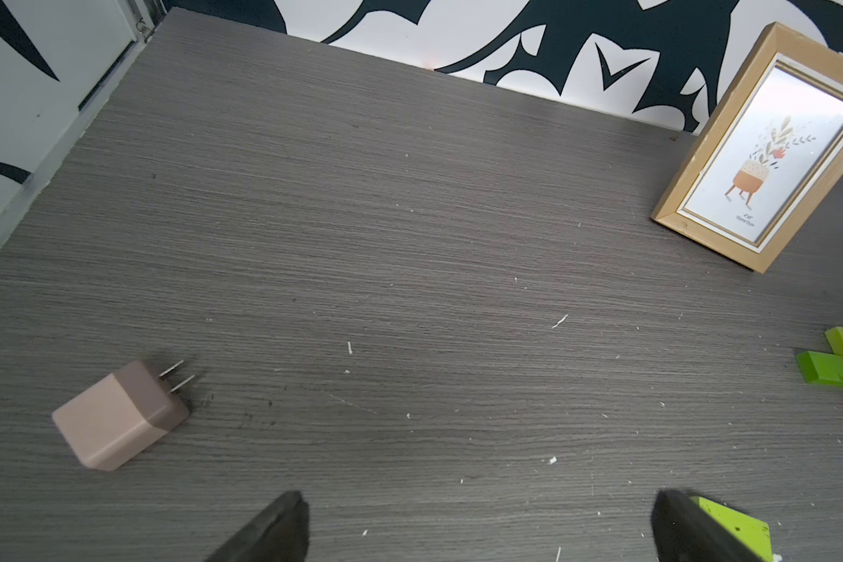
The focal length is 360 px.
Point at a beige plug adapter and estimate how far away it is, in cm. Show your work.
Position in the image: (112, 422)
Opposite edges: (107, 375), (153, 442)
Apparent size = √((153 - 107)² + (442 - 375)²) = 81 px
Real size ≈ 4.5 cm
Depth = focal length × real size / apparent size = 360 × 4.5 / 81 = 20.0 cm
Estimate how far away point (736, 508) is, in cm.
28.9
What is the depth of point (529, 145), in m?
0.448
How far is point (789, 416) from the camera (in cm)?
34.3
